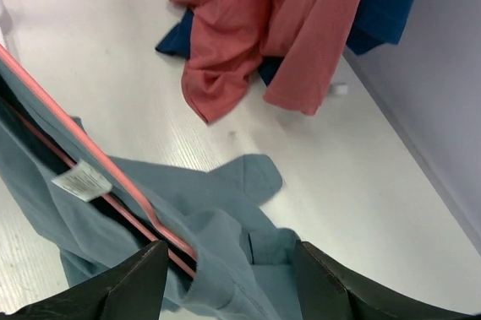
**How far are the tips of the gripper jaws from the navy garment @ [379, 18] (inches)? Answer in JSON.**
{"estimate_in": 12.0}

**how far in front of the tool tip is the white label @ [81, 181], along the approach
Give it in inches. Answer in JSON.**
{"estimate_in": 2.0}

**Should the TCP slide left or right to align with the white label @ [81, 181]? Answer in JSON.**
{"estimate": "left"}

